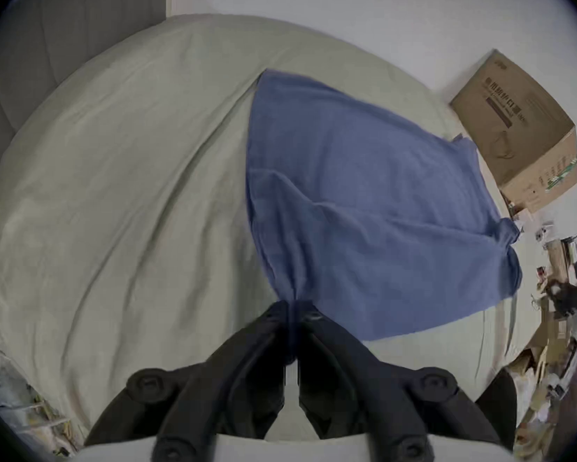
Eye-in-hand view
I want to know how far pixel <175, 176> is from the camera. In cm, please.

16.0 centimeters

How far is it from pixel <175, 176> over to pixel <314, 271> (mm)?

150 millimeters

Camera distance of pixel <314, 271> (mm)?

160 millimeters

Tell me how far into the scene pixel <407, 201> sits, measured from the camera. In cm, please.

23.1 centimeters

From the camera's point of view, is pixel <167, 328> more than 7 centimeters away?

yes

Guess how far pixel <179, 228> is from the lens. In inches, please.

5.8 inches

